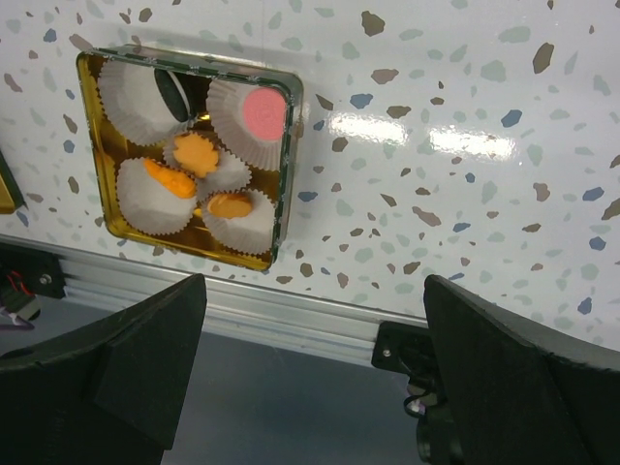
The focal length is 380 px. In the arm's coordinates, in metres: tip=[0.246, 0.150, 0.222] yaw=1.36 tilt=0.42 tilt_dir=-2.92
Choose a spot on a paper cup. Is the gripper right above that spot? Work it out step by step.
Paper cup: at (151, 208)
Where the gripper would land: (361, 144)
Error right in the picture ≈ -0.215 m
Error up in the picture ≈ -0.076 m
Picture right, in the arm's axes = (cos(yaw), sin(yaw)) = (cos(1.36), sin(1.36)) = (0.209, 0.978)
Picture up, in the arm's axes = (-sin(yaw), cos(yaw)) = (-0.978, 0.209)
Move = error right · picture right + error up · picture up = -0.215 · (0.209, 0.978) + (-0.076) · (-0.978, 0.209) = (0.029, -0.226) m
Target = tip + move = (0.246, 0.150) + (0.029, -0.226) = (0.275, -0.076) m
Length of the move = √(0.029² + (-0.226)²) = 0.228 m
Lined up (within 0.02 m)? 0.228 ≥ 0.02, so no
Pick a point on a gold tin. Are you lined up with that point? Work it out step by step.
Gold tin: at (112, 149)
Where the gripper would land: (361, 144)
Error right in the picture ≈ -0.227 m
Error up in the picture ≈ -0.007 m
Picture right, in the arm's axes = (cos(yaw), sin(yaw)) = (cos(1.36), sin(1.36)) = (0.209, 0.978)
Picture up, in the arm's axes = (-sin(yaw), cos(yaw)) = (-0.978, 0.209)
Move = error right · picture right + error up · picture up = -0.227 · (0.209, 0.978) + (-0.007) · (-0.978, 0.209) = (-0.041, -0.223) m
Target = tip + move = (0.246, 0.150) + (-0.041, -0.223) = (0.205, -0.073) m
Length of the move = √((-0.041)² + (-0.223)²) = 0.227 m
Lined up (within 0.02 m)? 0.227 ≥ 0.02, so no
